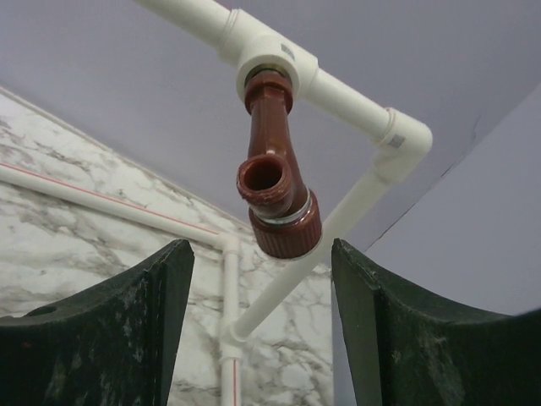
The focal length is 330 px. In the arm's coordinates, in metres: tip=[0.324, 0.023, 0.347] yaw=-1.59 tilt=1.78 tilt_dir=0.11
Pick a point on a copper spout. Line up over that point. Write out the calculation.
Copper spout: at (284, 209)
Where the gripper would land: (260, 248)
Error right in the picture ≈ -0.003 m
Error up in the picture ≈ -0.004 m
Picture right, in the arm's axes = (cos(yaw), sin(yaw)) = (cos(-1.59), sin(-1.59)) = (-0.019, -1.000)
Picture up, in the arm's axes = (-sin(yaw), cos(yaw)) = (1.000, -0.019)
Move = error right * picture right + error up * picture up = -0.003 * (-0.019, -1.000) + (-0.004) * (1.000, -0.019) = (-0.004, 0.003) m
Target = tip + move = (0.324, 0.023) + (-0.004, 0.003) = (0.320, 0.026) m
Distance to move = sqrt((-0.004)^2 + 0.003^2) = 0.005 m
Lined up already (within 0.02 m)? 0.005 < 0.02, so yes
